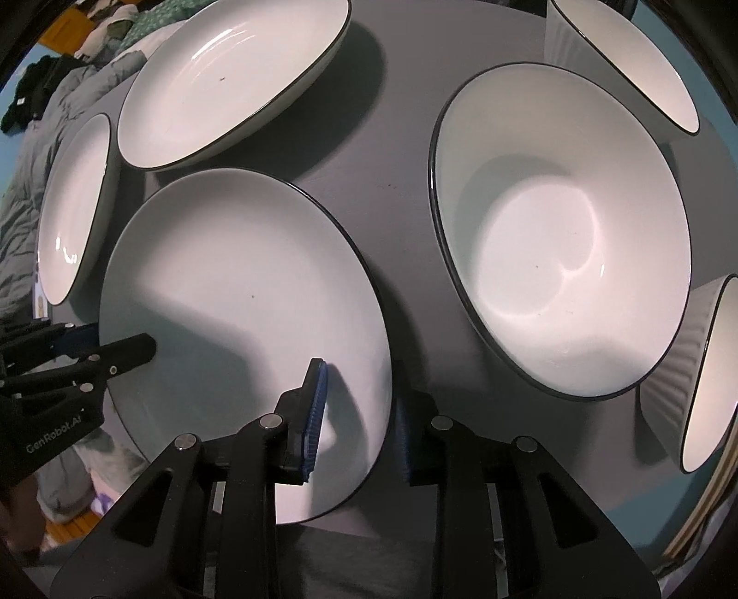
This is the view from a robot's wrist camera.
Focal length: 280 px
Q: Let me know the depth of the deep white bowl at 563,231. Measure in centimeters. Roughly is fine. Answer in JSON.
A: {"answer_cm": 11}
Q: Which of the spot at 549,249 and the spot at 306,458 is at the greater distance from the camera? Answer in JSON.
A: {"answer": "spot at 549,249"}
Q: Is the spot at 194,304 less than 20cm out from the lens? Answer in JSON.
A: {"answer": true}
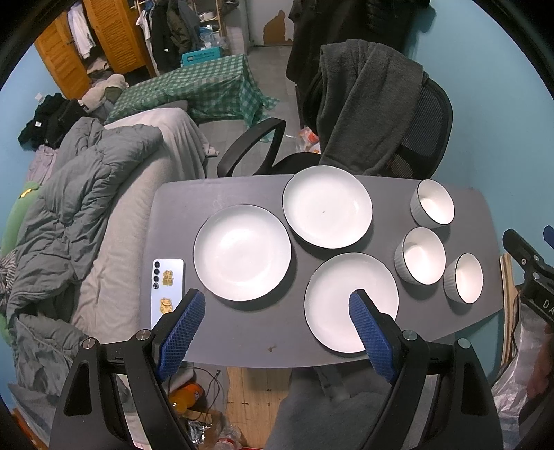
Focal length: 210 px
Q: Let me know the depth of the spot at 429,170. Measure in centimeters. Roughly is fine. Answer in JSON.
A: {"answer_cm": 44}
Q: Which of the chair at 426,132 and the grey table at 263,332 is at the greater distance from the camera? Answer in JSON.
A: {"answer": "chair"}
Q: Is the phone at 167,293 less than 52cm out from the lens? Answer in JSON.
A: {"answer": true}
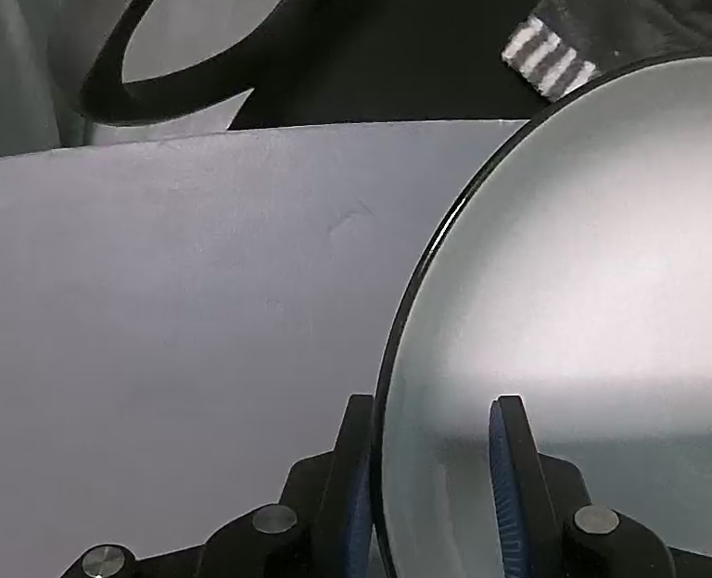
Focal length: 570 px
Q: Let me know the depth of the black office chair at 438,30. Measure in centimeters. Roughly is fine. Answer in JSON.
A: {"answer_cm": 37}
Q: Which of the spot at 405,348 and the spot at 11,260 is at the greater distance from the camera? Answer in JSON.
A: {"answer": "spot at 11,260"}
Q: Is the spot at 666,340 less than 20cm out from the lens? Answer in JSON.
A: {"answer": true}
